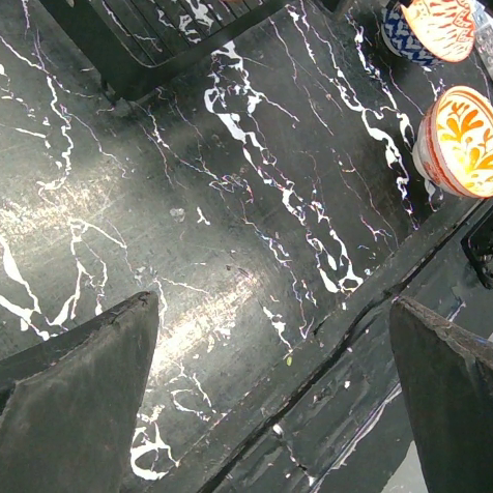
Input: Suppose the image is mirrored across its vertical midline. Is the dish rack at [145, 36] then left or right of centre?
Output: right
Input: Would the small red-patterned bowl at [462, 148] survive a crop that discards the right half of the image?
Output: no
